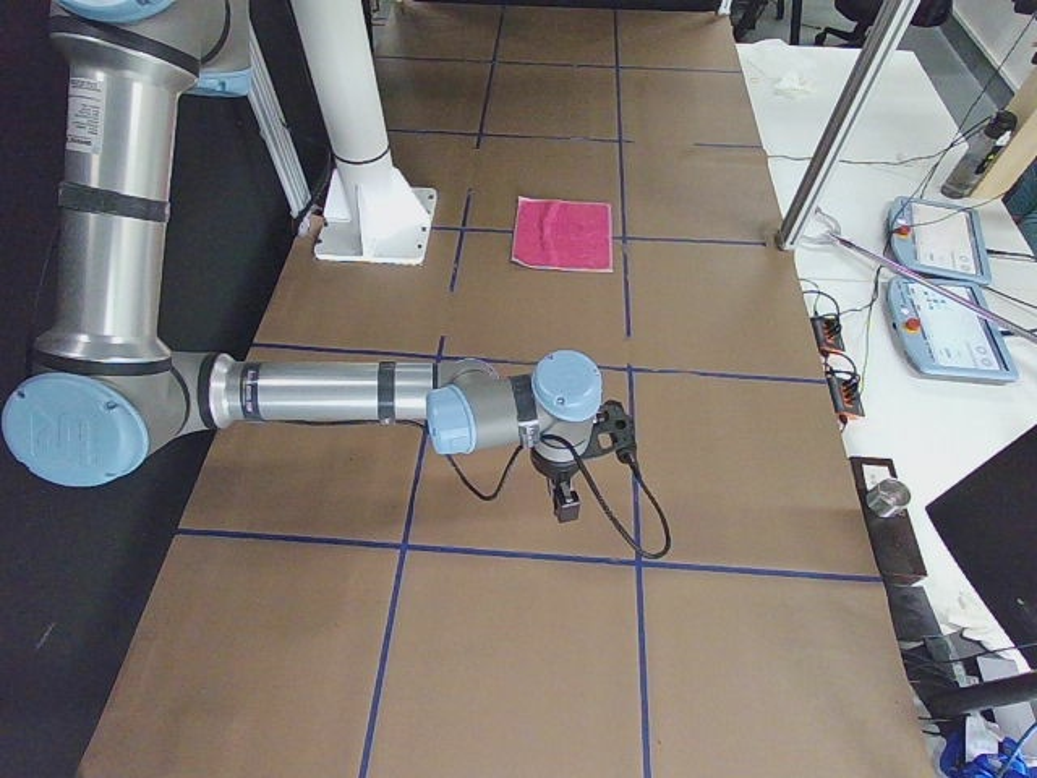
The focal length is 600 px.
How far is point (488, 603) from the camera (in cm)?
96.8
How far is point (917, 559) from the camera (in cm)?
104.8
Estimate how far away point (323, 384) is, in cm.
73.7
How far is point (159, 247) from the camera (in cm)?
59.3
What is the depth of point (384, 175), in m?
1.325
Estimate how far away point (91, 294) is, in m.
0.557
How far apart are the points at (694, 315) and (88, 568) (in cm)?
122.1
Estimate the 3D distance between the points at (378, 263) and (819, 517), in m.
1.063
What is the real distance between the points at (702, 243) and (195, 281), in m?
1.127
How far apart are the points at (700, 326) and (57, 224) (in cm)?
113.8
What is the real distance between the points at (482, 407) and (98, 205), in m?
0.402
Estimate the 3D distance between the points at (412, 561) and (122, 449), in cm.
53.8
